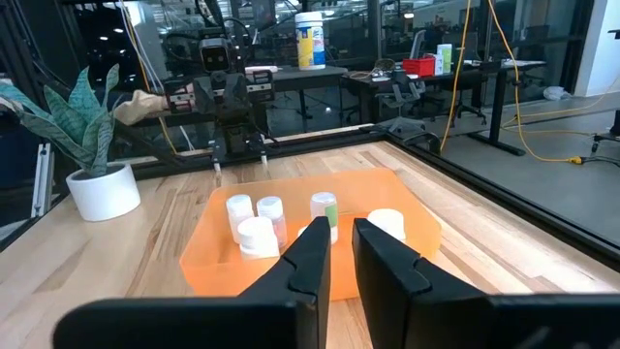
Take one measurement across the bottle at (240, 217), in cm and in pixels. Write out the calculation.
Real span ≈ 3.2 cm
Edge pixels: (228, 220), (254, 215)
Span in pixels = √((254 - 228)² + (220 - 215)²) = 26 px
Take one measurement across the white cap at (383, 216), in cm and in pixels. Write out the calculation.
Real span ≈ 3.5 cm
Edge pixels: (373, 210), (403, 228)
Span in pixels = √((403 - 373)² + (228 - 210)²) = 35 px
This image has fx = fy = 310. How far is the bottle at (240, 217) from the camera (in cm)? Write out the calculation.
Distance from the camera = focal length × real span / span in pixels = 310 × 3.2 / 26 = 38.2 cm
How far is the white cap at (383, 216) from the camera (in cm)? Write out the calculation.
Distance from the camera = focal length × real span / span in pixels = 310 × 3.5 / 35 = 31.0 cm
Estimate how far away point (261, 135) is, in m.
0.799
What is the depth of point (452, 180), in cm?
55.4
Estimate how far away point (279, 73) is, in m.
1.331
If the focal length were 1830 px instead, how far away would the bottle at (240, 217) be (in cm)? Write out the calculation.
Distance from the camera = focal length × real span / span in pixels = 1830 × 3.2 / 26 = 225.2 cm
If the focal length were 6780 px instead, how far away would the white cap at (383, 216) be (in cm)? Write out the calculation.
Distance from the camera = focal length × real span / span in pixels = 6780 × 3.5 / 35 = 678.0 cm
